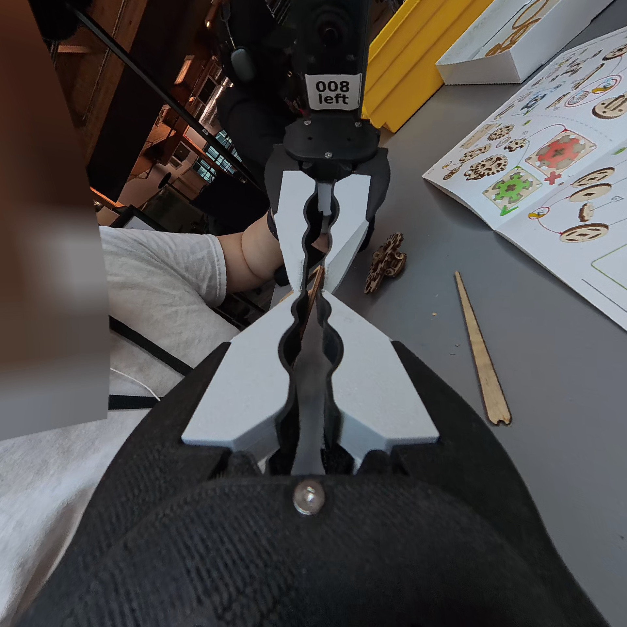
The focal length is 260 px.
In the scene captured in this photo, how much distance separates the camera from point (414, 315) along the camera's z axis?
19.6 centimetres

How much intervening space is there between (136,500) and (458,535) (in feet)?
0.201

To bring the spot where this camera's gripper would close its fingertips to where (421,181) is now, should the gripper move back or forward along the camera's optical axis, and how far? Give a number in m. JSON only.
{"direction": "forward", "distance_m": 0.144}

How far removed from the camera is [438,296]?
0.623 ft

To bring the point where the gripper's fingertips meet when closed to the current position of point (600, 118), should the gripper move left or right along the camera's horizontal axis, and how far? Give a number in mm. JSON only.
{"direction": "right", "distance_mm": 174}

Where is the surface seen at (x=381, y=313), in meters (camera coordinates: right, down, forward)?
(0.058, 0.000, 0.224)

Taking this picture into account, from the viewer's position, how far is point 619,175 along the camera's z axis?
5.44 inches

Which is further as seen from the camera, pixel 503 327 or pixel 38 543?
pixel 38 543

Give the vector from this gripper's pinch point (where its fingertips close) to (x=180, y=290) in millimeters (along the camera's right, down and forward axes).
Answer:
(-191, -21, 227)

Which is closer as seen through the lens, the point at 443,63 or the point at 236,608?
the point at 236,608

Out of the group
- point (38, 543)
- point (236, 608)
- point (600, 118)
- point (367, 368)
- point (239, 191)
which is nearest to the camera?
point (236, 608)

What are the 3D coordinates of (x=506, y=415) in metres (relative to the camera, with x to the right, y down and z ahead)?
(0.088, 0.046, 0.120)

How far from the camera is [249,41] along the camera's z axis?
83.9cm

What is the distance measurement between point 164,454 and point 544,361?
0.155 metres

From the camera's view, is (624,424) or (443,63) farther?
(443,63)

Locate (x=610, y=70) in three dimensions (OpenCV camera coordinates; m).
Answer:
(0.187, -0.153, 0.166)

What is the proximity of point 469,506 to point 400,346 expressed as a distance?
4.9 centimetres

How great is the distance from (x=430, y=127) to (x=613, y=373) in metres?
0.375

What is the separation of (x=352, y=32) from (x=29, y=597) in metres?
0.425

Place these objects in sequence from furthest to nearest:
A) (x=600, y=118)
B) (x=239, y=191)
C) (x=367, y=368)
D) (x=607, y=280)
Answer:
(x=239, y=191)
(x=600, y=118)
(x=607, y=280)
(x=367, y=368)

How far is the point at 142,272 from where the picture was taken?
0.354 meters

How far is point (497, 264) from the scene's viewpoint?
168mm

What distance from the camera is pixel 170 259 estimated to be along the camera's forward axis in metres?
0.394

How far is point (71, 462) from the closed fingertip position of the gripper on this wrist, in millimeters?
250

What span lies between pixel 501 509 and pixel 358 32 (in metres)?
0.225

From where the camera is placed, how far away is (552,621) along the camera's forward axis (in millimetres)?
37

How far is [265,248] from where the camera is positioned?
40.9cm
